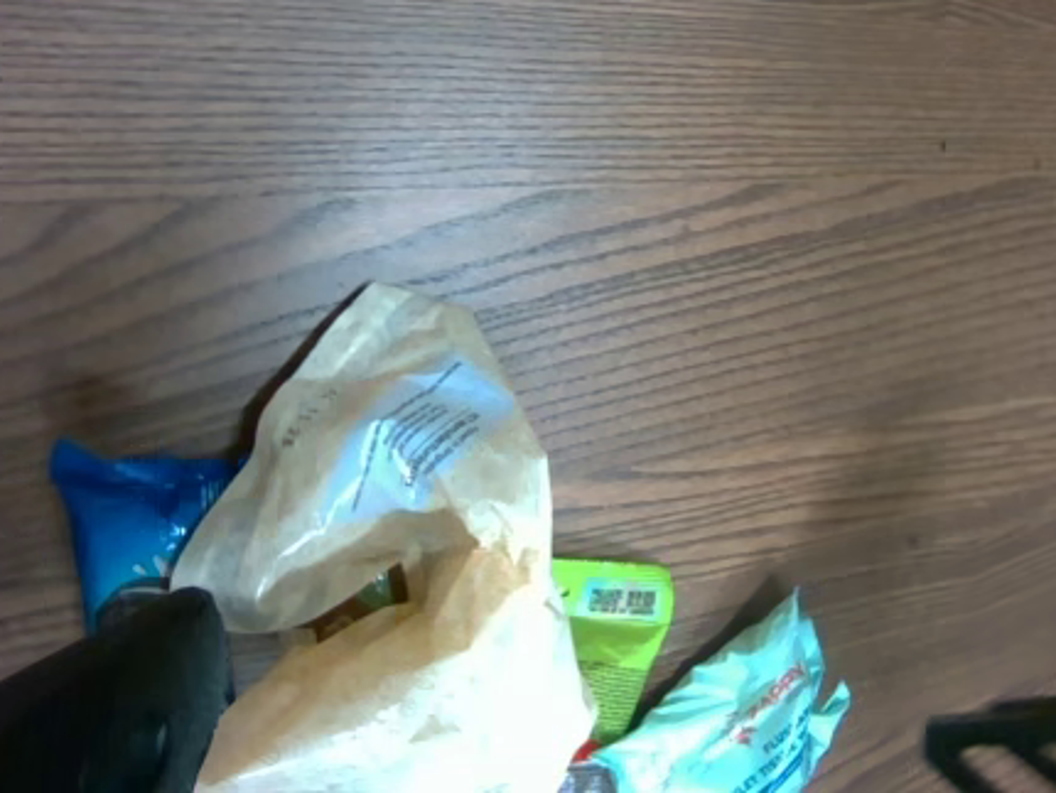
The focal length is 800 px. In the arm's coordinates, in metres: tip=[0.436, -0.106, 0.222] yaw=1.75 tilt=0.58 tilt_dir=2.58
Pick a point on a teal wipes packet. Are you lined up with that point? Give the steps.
Teal wipes packet: at (733, 735)
Spot straight below the gripper: (419, 446)
Offset right in the image ≈ 0.141 m
Offset up in the image ≈ -0.143 m
Image right, in the arm's axes = (cos(yaw), sin(yaw)) = (cos(1.75), sin(1.75)) = (-0.178, 0.984)
Image up, in the arm's axes = (-sin(yaw), cos(yaw)) = (-0.984, -0.178)
Move = offset right * image right + offset up * image up = 0.141 * (-0.178, 0.984) + (-0.143) * (-0.984, -0.178) = (0.116, 0.164) m
Goal = tip + move = (0.436, -0.106) + (0.116, 0.164) = (0.552, 0.058) m
Distance to move = sqrt(0.116^2 + 0.164^2) = 0.201 m
Lined up (within 0.02 m)? 0.201 >= 0.02, so no
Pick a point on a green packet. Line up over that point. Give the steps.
Green packet: at (617, 595)
Spot straight below the gripper: (419, 446)
Offset right in the image ≈ 0.090 m
Offset up in the image ≈ -0.077 m
Image right, in the arm's axes = (cos(yaw), sin(yaw)) = (cos(1.75), sin(1.75)) = (-0.178, 0.984)
Image up, in the arm's axes = (-sin(yaw), cos(yaw)) = (-0.984, -0.178)
Move = offset right * image right + offset up * image up = 0.090 * (-0.178, 0.984) + (-0.077) * (-0.984, -0.178) = (0.060, 0.102) m
Goal = tip + move = (0.436, -0.106) + (0.060, 0.102) = (0.496, -0.004) m
Distance to move = sqrt(0.060^2 + 0.102^2) = 0.118 m
Lined up to begin with (within 0.02 m)? 0.118 >= 0.02, so no
